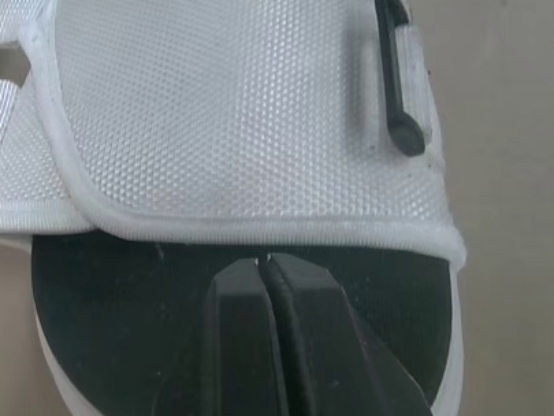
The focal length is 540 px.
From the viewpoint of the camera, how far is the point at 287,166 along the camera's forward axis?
116mm

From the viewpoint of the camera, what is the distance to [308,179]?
0.11 m

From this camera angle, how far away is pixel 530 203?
135 millimetres

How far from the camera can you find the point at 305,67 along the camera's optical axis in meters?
0.13

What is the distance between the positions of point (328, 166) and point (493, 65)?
0.256ft

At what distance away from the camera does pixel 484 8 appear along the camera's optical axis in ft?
0.58

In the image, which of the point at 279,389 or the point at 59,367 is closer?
the point at 279,389

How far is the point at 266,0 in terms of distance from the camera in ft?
0.46

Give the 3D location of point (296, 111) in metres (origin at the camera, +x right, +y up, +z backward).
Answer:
(0.004, 0.021, -0.122)

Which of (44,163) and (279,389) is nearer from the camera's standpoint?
(279,389)

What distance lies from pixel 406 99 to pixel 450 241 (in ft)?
0.10

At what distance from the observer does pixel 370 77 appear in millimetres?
124

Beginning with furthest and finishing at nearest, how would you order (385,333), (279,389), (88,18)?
(88,18) → (385,333) → (279,389)

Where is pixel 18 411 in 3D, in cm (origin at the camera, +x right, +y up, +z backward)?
(-6.5, -5.1, -12.5)

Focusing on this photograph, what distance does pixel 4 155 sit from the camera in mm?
132

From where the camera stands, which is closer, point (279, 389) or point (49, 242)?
point (279, 389)

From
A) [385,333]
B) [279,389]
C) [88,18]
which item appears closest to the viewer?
[279,389]

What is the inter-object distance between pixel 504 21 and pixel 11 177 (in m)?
0.15

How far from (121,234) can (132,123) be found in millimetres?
28

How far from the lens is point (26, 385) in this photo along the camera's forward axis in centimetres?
13.0

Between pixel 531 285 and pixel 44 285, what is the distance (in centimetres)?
10.9

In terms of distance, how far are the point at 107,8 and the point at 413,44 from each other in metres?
0.08

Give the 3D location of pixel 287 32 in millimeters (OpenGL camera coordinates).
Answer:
(2, 42, -133)
